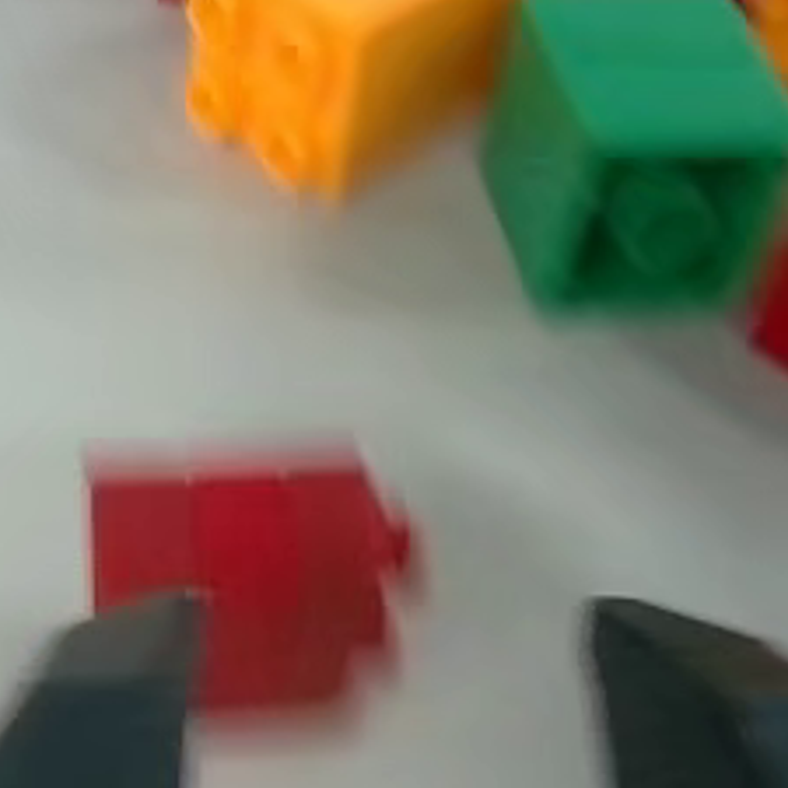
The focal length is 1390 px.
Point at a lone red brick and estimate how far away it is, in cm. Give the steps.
Location: (246, 572)
Opposite edges: (245, 458), (262, 720)
Apparent size = sqrt((262 - 245)^2 + (720 - 458)^2) = 263 px
Actual size ≈ 2.9 cm
Distance = focal length * actual size / apparent size = 1390 * 2.9 / 263 = 15.3 cm
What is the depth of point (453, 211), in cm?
21.6
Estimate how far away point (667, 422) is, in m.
0.190
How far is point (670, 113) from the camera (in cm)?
18.5
